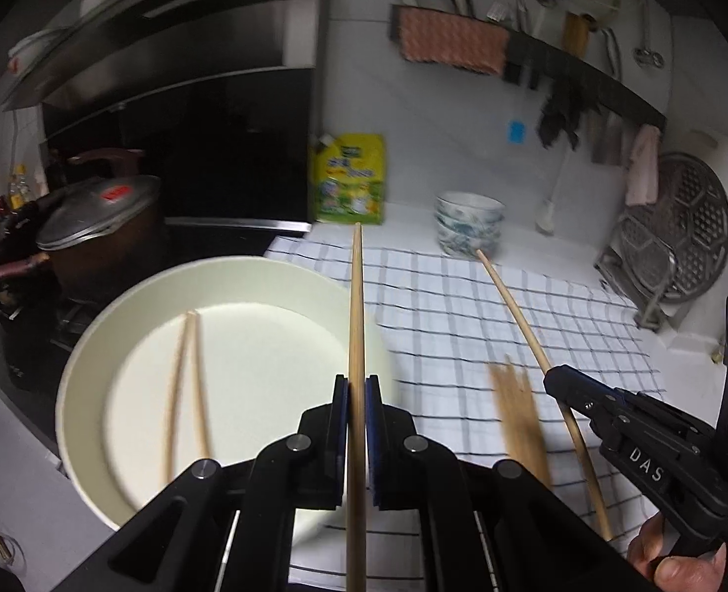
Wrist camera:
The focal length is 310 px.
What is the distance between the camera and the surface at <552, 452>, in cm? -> It's about 23.8 cm away.
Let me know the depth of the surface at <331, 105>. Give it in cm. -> 47.7 cm or so.
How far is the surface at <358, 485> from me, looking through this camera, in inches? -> 3.5 in.
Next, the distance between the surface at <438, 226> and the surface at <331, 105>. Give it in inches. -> 11.7 in or so.
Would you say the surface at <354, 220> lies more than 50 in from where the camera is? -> No.
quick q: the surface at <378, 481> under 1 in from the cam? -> No.
